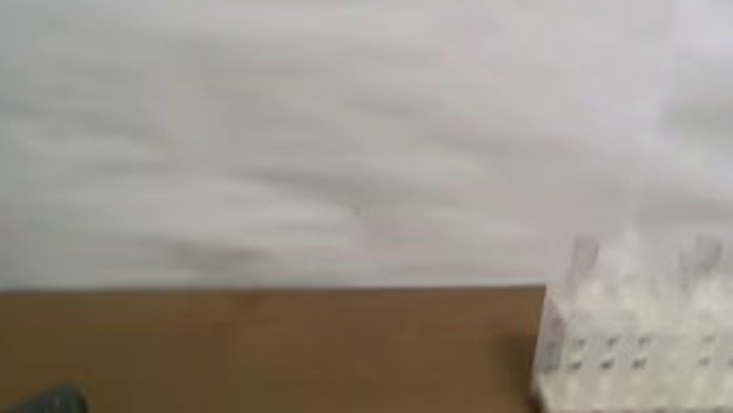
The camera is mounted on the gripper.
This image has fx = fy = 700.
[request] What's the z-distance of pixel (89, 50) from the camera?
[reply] 518 millimetres
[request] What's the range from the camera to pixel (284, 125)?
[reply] 552 millimetres
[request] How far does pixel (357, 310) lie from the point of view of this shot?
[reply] 593 millimetres
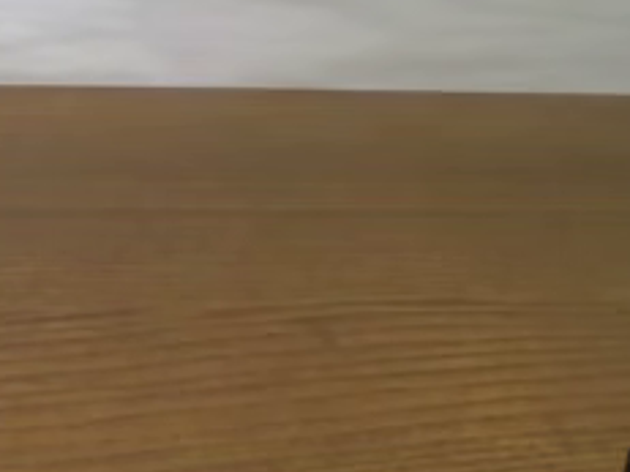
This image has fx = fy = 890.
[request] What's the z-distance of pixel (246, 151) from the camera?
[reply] 564 millimetres
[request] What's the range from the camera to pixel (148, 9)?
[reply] 600 millimetres
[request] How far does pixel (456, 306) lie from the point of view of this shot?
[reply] 452 millimetres
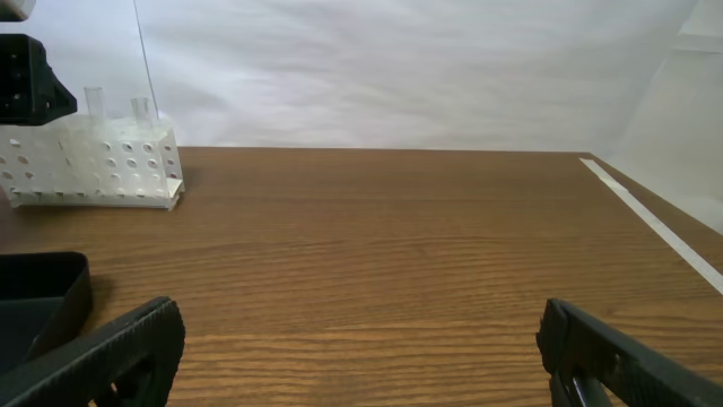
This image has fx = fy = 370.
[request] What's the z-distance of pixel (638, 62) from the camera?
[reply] 625 millimetres
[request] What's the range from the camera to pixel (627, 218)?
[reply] 508 millimetres
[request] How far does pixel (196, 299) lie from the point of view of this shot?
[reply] 325 millimetres
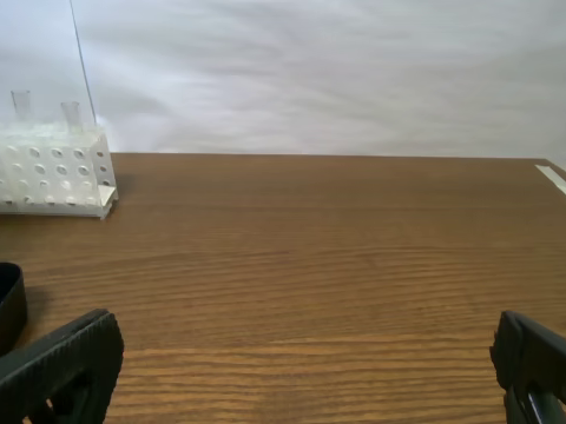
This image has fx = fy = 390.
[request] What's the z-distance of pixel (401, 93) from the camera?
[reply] 598 millimetres
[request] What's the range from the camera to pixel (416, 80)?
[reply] 589 millimetres
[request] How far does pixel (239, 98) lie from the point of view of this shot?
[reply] 588 millimetres
